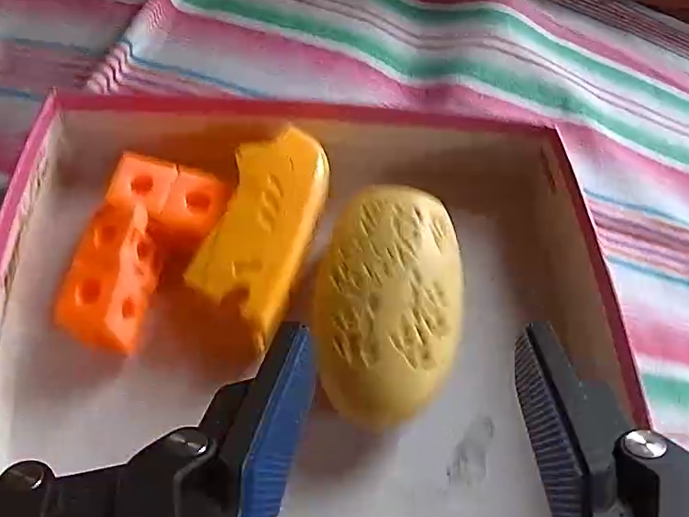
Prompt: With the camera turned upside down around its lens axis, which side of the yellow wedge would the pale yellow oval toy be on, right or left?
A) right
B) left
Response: B

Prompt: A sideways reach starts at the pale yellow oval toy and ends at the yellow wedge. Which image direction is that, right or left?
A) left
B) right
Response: A

